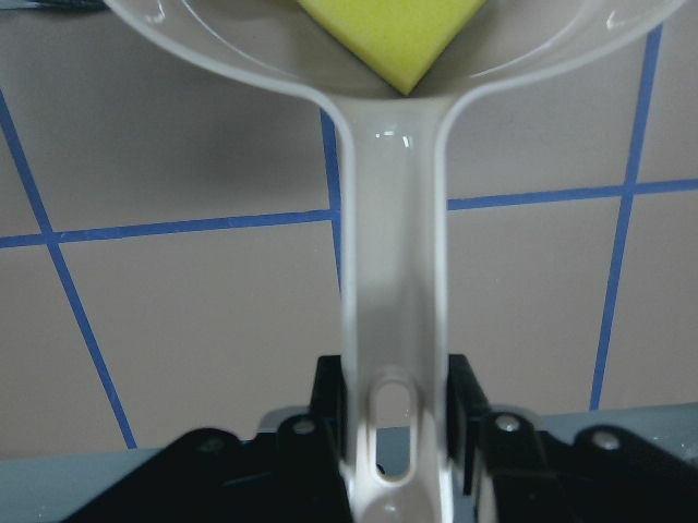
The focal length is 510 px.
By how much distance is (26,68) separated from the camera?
36.0cm

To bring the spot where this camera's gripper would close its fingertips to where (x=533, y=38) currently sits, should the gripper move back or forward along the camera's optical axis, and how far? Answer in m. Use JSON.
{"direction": "forward", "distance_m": 0.029}

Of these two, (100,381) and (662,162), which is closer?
(662,162)

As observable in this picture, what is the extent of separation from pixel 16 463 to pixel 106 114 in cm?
38.5

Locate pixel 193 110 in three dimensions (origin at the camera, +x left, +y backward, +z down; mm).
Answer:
(122, -377, -111)

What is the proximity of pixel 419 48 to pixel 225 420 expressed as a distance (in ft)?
1.44

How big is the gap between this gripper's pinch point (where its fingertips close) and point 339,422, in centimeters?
3.6

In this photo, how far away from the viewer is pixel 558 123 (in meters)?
0.39

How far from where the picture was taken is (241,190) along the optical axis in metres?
0.41

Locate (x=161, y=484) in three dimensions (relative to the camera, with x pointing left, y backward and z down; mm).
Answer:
(35, -91, 40)

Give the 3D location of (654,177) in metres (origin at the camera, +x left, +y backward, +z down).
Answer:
(-0.241, -0.411, -0.068)

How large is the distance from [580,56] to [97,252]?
400mm

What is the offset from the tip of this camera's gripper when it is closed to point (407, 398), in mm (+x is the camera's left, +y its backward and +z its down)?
(-14, -99, 31)

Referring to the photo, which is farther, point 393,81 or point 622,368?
point 622,368

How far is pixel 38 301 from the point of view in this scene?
444 mm

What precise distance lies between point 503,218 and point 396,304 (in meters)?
0.30

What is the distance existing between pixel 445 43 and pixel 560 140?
0.854 ft

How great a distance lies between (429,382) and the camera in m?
0.14

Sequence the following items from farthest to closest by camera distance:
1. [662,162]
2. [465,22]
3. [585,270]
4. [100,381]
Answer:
[100,381] > [585,270] > [662,162] > [465,22]

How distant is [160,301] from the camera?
0.45 meters

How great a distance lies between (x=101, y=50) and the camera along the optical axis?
14.06 inches

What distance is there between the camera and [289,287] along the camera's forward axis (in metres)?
0.45

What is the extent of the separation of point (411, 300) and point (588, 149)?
319mm

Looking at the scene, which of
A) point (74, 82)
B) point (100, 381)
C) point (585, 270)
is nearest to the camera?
point (74, 82)

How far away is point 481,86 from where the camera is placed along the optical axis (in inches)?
5.61

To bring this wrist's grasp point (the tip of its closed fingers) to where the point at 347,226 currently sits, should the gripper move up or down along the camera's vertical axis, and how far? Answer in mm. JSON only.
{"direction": "up", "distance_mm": 48}

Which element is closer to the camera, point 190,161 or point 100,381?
point 190,161
